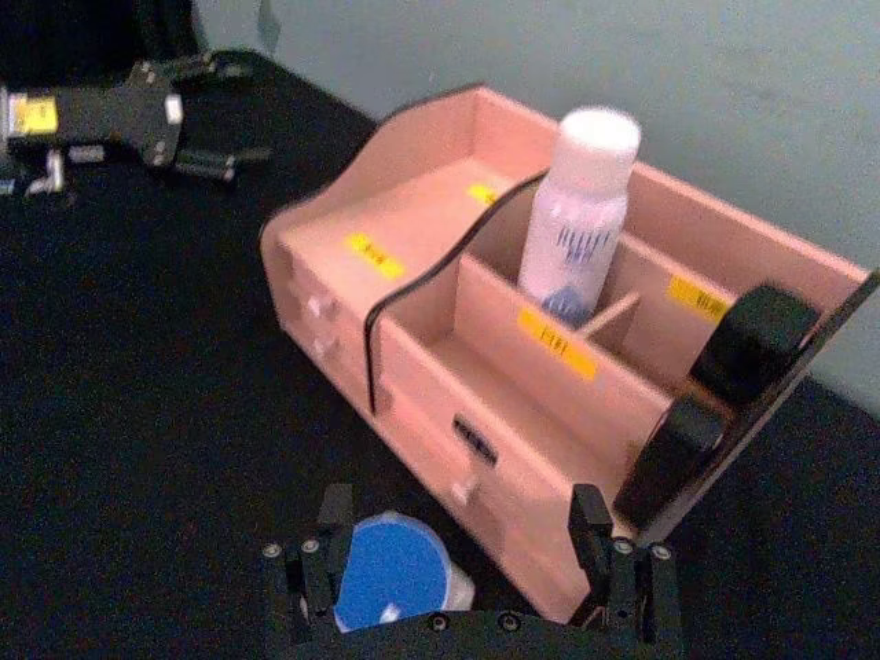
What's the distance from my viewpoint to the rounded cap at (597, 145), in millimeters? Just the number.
222
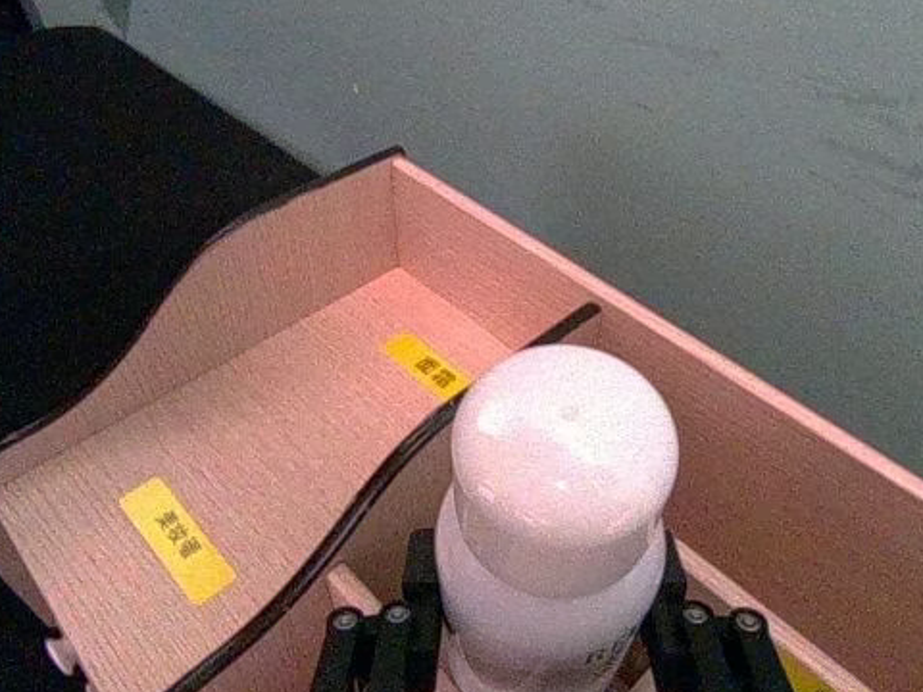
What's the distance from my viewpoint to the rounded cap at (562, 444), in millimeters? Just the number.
107
